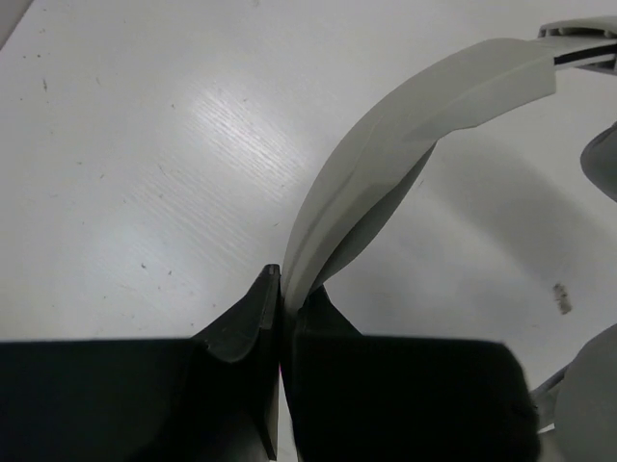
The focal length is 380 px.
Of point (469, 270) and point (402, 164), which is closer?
point (402, 164)

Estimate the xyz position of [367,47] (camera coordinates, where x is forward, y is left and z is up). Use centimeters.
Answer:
(33.0, -5.2, 16.4)

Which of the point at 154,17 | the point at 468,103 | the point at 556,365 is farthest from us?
the point at 556,365

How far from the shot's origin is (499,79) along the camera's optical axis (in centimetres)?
7.8

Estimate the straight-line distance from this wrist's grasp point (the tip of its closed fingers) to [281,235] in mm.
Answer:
202

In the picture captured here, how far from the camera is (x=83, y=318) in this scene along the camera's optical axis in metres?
0.36

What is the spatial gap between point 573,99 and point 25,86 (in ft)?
1.61

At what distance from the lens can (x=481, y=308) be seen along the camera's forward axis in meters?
0.36

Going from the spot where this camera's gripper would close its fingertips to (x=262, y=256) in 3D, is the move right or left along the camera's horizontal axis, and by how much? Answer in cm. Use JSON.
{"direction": "left", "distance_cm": 3.7}

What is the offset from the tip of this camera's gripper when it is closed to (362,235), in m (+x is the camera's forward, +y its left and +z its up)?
(-0.050, -0.020, 0.016)

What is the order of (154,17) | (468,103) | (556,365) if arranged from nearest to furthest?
(468,103), (154,17), (556,365)

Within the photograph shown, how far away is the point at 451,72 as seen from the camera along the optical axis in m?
0.09

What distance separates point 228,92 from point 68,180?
16.8 centimetres

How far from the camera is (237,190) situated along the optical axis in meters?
0.35

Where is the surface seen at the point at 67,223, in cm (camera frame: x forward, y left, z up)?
(35.2, 22.6, 1.0)

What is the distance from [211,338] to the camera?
0.263 feet

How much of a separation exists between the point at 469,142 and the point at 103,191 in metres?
0.34

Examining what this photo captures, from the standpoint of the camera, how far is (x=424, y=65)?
33.1 centimetres

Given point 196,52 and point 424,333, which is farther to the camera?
point 424,333

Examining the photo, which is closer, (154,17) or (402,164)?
(402,164)

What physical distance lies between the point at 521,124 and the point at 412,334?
0.708 ft

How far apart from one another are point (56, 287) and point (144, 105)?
0.632 feet

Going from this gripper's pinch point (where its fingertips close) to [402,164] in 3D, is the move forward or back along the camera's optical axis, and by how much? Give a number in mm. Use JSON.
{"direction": "back", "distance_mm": 64}

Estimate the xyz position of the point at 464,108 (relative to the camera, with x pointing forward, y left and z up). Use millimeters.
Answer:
(80, -33, 27)

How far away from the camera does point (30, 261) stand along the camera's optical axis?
356 millimetres

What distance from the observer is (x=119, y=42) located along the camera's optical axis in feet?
1.09

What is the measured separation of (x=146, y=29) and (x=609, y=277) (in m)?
0.48
